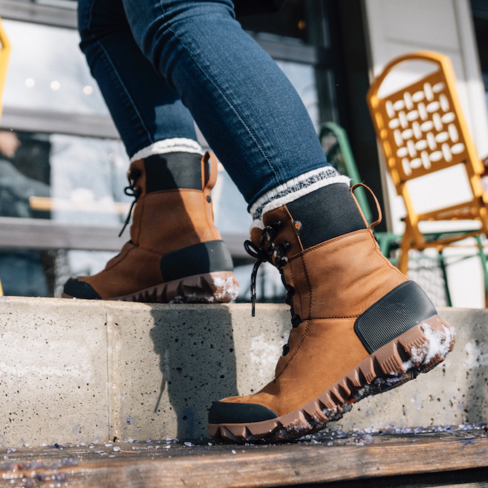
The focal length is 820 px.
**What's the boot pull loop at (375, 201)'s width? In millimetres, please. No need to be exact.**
Best guess: 23 mm.

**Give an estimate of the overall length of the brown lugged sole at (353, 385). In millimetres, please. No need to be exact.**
Around 281 mm, longest side.

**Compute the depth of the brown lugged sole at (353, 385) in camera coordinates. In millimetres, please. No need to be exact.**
It's about 887 mm away.

